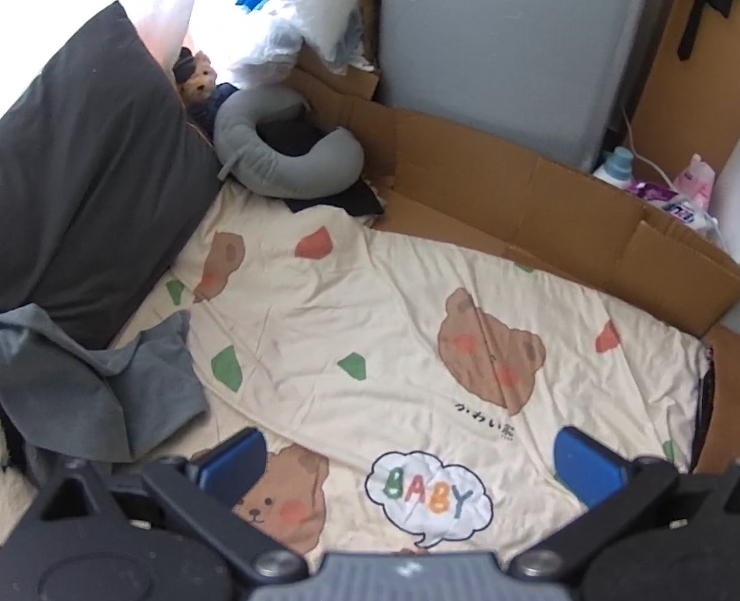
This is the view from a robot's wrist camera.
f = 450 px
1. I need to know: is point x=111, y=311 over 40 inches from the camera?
no
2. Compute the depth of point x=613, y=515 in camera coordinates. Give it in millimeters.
Estimated at 63 millimeters.
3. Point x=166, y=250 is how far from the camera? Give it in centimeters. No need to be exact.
Close to 73 centimeters.
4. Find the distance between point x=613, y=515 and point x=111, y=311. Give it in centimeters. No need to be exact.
Roughly 75 centimeters.
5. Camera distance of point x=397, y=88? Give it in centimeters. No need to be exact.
Maybe 75 centimeters.
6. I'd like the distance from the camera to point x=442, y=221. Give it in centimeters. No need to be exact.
Approximately 88 centimeters.
